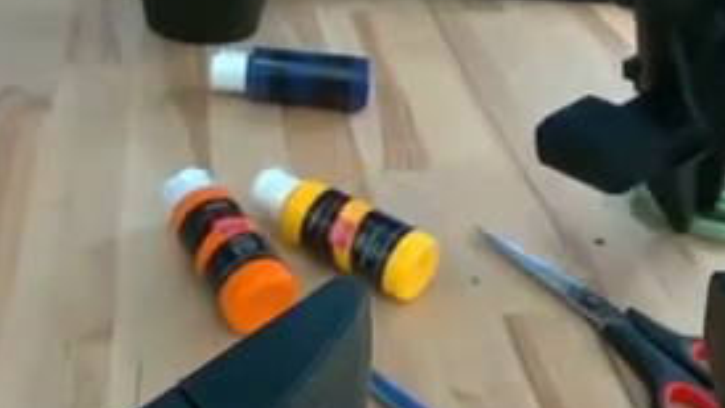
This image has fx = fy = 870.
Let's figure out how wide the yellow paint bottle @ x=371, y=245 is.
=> approx. 3.3 cm
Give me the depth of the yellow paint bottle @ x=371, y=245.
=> approx. 41.0 cm
